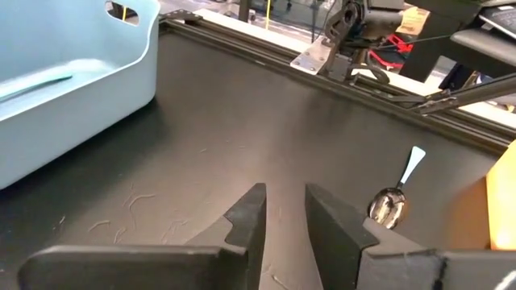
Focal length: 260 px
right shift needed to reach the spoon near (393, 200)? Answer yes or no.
yes
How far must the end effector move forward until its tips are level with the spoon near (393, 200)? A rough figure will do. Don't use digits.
fifteen centimetres
